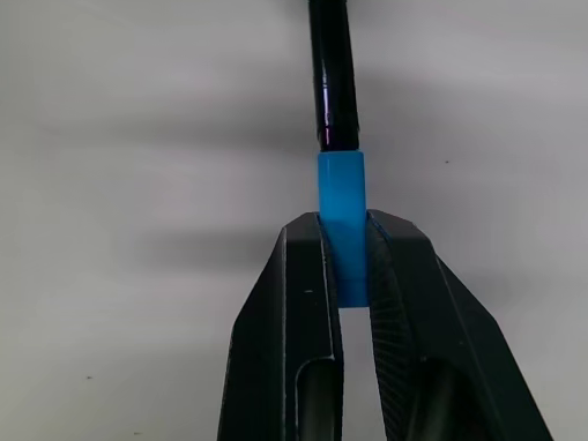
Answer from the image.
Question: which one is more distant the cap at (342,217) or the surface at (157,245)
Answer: The surface at (157,245)

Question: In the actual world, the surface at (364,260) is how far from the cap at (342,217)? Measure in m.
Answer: Around 0.010 m

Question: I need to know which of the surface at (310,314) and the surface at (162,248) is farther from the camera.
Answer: The surface at (162,248)

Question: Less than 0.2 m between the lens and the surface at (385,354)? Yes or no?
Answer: Yes

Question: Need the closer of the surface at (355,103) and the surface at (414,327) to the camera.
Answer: The surface at (414,327)

